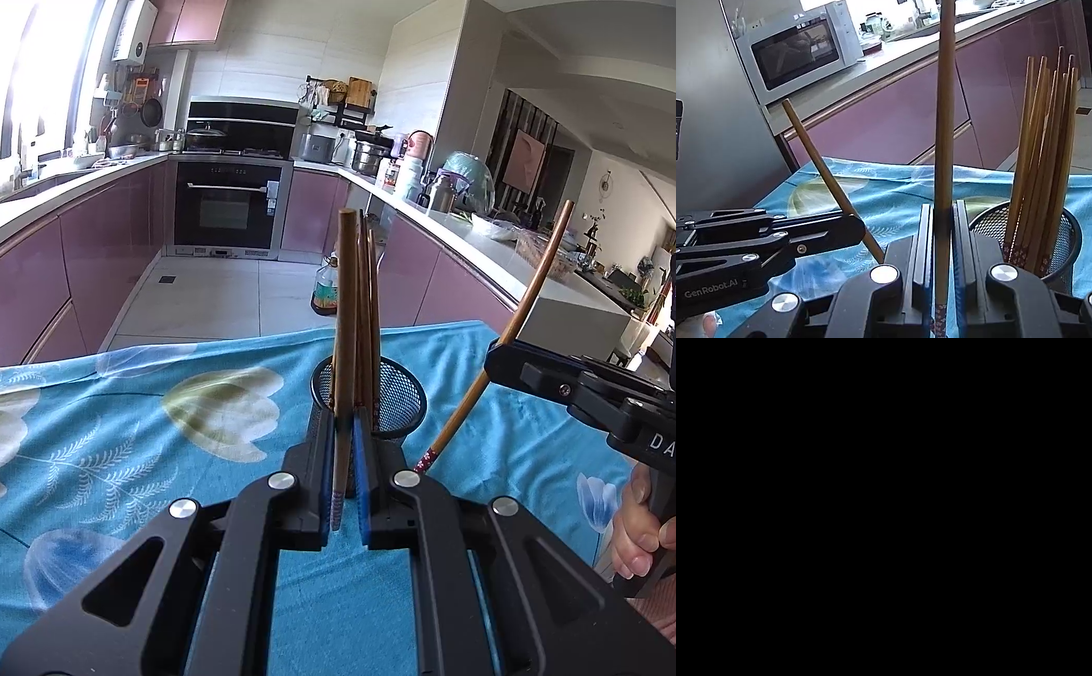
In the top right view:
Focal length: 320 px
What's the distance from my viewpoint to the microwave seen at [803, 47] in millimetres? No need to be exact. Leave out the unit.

989

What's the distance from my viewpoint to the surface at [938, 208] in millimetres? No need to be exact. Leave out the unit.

114

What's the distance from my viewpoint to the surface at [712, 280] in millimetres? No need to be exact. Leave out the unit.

117

